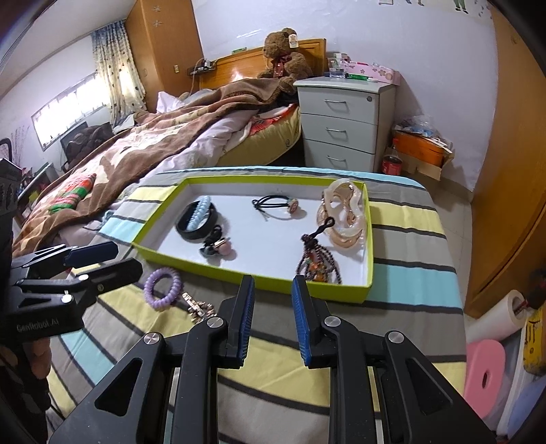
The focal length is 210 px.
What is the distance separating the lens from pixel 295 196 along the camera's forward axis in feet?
0.96

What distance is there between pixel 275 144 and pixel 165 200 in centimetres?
74.9

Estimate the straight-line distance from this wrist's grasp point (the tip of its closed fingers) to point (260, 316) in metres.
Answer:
0.07

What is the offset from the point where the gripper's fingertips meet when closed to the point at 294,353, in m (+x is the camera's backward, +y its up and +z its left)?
(-0.024, -0.067, -0.018)

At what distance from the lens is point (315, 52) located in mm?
917

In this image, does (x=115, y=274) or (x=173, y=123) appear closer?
(x=115, y=274)

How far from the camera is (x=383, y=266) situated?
0.20m

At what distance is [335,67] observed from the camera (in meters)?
0.82

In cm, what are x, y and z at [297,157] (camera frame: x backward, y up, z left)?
(-117.3, 41.8, -15.3)

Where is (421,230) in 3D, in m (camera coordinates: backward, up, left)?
(-0.217, -0.001, -0.190)

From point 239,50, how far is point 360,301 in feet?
6.47

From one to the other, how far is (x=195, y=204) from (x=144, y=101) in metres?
2.74

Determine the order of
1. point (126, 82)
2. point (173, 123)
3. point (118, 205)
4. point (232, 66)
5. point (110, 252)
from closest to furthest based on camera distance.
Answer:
point (110, 252), point (118, 205), point (173, 123), point (232, 66), point (126, 82)

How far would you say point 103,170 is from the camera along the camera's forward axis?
757 mm

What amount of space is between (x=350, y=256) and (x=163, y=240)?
245 mm

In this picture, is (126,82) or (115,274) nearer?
(115,274)

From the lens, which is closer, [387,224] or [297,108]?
[387,224]

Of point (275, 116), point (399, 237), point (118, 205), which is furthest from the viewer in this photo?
point (275, 116)

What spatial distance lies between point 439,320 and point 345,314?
100mm

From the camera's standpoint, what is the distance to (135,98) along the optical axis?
1833 millimetres

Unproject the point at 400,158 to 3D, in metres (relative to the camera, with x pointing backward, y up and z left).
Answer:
(-0.881, 0.363, -0.657)

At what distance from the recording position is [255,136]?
85.2 centimetres

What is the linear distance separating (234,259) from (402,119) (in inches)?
49.52

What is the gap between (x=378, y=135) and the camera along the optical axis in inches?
30.33

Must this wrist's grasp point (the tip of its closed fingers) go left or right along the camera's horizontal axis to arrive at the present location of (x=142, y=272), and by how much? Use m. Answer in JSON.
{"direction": "left", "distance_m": 0.098}

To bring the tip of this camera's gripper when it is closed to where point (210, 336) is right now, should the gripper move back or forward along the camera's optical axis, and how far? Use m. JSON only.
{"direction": "back", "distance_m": 0.062}

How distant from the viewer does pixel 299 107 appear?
0.90 metres
